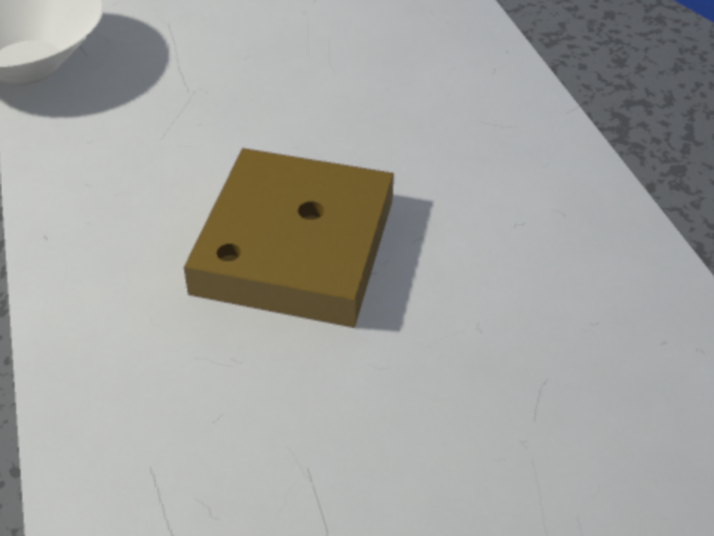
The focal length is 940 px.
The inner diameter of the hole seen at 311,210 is 11 mm.
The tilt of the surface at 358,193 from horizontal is 0 deg.
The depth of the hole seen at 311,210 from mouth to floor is 9 mm.
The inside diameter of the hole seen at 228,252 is 10 mm.
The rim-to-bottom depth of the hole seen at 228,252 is 7 mm.
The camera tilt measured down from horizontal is 48 deg.
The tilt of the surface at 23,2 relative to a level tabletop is 48 deg.
